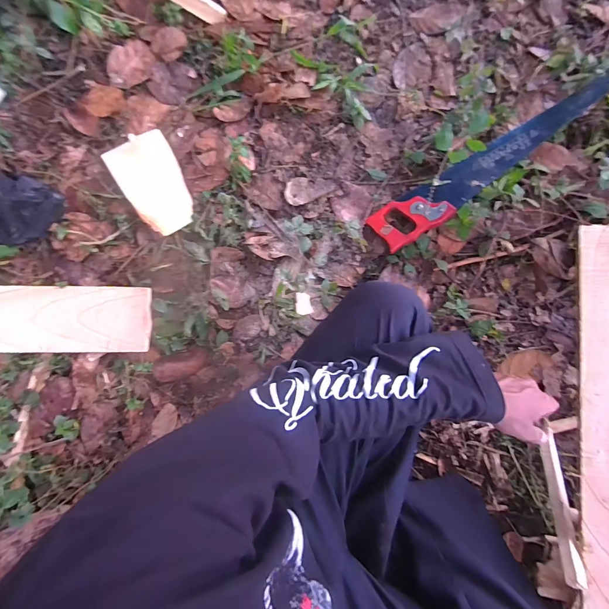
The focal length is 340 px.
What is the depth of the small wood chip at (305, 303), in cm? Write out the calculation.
Opposite edges: (303, 292), (303, 315)
Actual size ~ 4.6 cm
Size in the image = 315 - 292 = 23 px
Distance = focal length * actual size / size in the image = 340 * 4.6 / 23 = 68.0 cm
